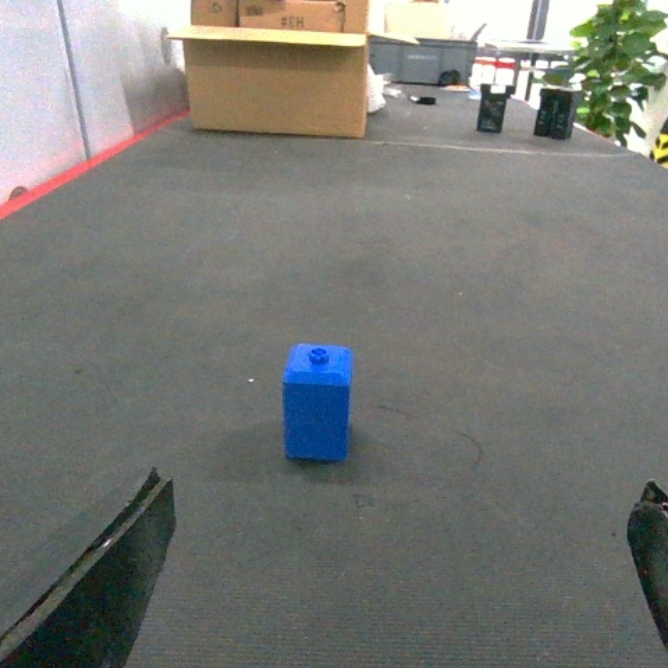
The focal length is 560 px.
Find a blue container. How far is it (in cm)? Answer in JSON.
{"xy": [317, 369], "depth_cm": 37.1}
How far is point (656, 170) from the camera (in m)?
1.295
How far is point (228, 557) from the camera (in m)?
0.326
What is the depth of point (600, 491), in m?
0.386
